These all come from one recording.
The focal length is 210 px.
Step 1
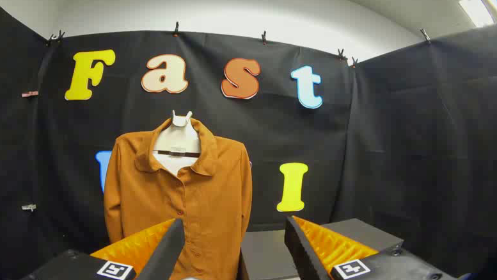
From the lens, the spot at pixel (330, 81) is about 118.4 cm away.
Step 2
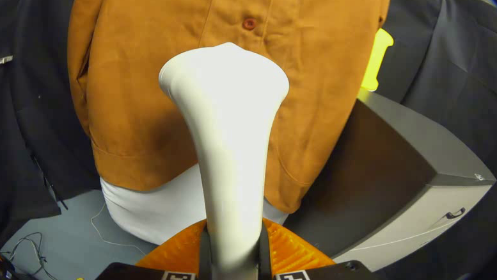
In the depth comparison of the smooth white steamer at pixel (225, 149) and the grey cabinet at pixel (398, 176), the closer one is the smooth white steamer.
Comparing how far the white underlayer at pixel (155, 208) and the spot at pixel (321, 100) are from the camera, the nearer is the spot at pixel (321, 100).
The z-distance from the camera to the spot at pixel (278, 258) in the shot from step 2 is 9.2 cm.
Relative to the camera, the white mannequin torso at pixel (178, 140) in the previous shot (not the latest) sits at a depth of 57.5 cm.
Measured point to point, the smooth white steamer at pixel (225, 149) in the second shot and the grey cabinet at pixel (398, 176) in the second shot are 17.0 cm apart.
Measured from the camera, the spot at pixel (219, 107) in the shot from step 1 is 100.5 cm away.
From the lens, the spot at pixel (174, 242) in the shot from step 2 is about 10.5 cm away.
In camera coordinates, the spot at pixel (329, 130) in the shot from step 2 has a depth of 26.8 cm.
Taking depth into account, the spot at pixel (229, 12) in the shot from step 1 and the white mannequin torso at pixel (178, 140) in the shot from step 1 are 110.3 cm apart.
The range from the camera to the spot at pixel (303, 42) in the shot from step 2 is 21.8 cm.
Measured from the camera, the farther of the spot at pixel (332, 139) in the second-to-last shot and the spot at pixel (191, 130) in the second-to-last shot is the spot at pixel (332, 139) in the second-to-last shot.
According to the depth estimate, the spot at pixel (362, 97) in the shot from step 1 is 118.9 cm from the camera.
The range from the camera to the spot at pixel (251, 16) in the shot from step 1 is 115.4 cm.
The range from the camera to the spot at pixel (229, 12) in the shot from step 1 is 112.3 cm.
